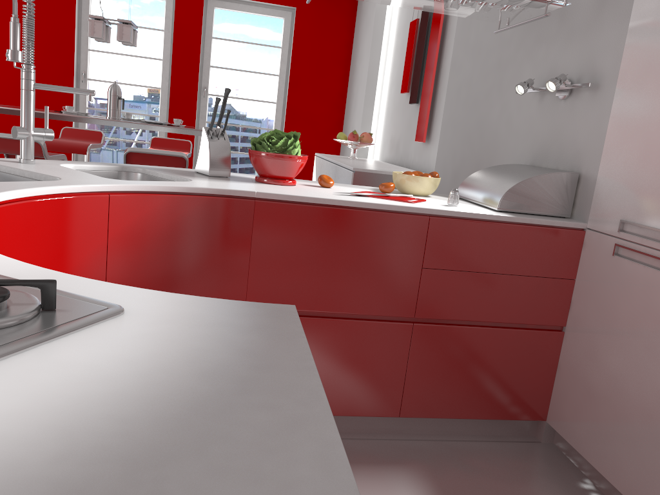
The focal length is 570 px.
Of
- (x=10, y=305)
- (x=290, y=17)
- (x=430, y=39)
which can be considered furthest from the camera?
(x=290, y=17)

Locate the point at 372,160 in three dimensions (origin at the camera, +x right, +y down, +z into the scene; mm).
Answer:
(392, -806, 5312)

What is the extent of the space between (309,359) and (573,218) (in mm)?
1880

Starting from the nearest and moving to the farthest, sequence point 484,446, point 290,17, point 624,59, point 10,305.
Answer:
point 10,305 → point 624,59 → point 484,446 → point 290,17

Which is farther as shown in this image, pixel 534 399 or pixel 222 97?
pixel 222 97

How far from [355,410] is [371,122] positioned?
165 inches

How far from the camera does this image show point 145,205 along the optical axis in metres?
1.71

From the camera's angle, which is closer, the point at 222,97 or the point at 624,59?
the point at 624,59

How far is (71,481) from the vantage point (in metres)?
0.33

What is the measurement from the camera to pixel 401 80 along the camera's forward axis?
5260mm

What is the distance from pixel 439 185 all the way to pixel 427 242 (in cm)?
163

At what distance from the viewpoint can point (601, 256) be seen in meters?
1.99

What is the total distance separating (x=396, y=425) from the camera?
2.18m

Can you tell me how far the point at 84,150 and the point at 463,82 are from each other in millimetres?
3434

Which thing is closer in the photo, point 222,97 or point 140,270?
point 140,270

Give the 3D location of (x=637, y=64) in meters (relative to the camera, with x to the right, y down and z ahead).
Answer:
(1.01, -0.60, 1.89)

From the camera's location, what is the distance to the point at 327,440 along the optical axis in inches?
16.1

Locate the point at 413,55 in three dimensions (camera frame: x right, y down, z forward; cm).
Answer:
(70, -162, 481)

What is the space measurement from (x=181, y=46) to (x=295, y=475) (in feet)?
21.5

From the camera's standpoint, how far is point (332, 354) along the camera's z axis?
6.63 feet

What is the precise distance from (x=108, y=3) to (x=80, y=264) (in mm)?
5569

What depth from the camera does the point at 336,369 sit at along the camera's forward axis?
204 cm

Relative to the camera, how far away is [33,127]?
1857mm
